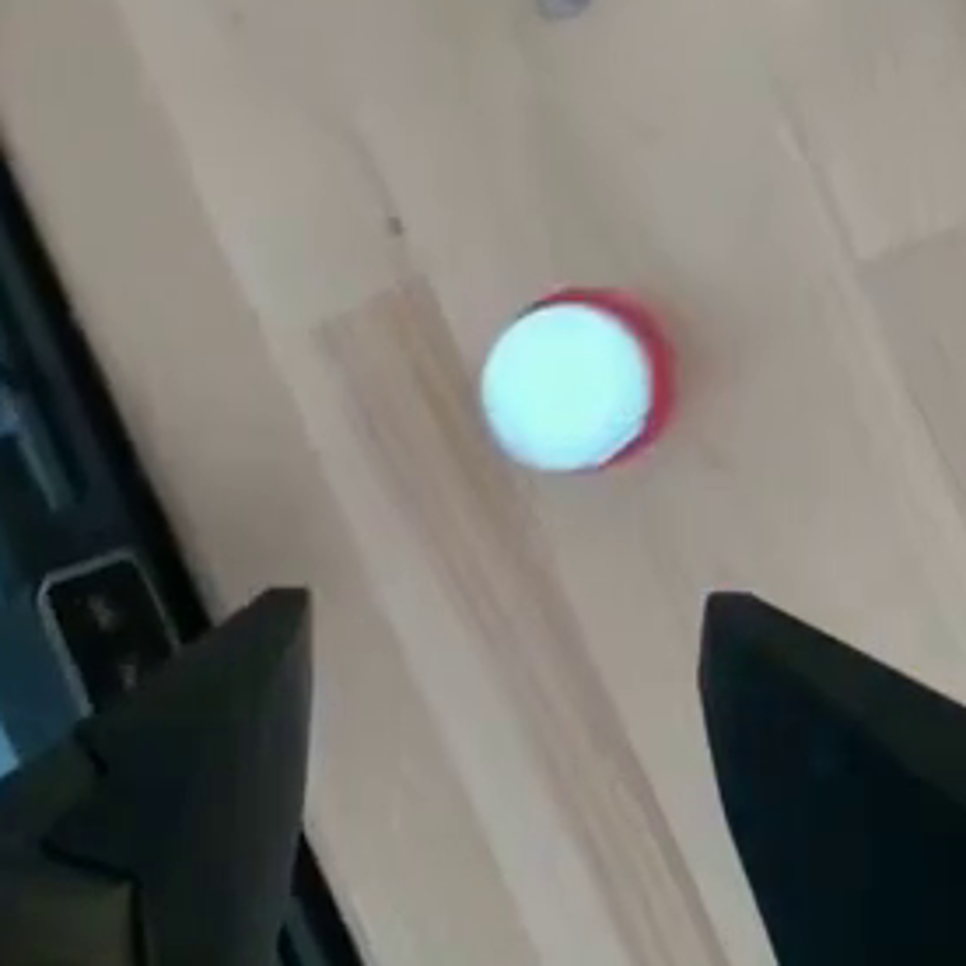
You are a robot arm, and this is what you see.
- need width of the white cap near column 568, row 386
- about 1.1 in
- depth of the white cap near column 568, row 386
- about 7.3 in
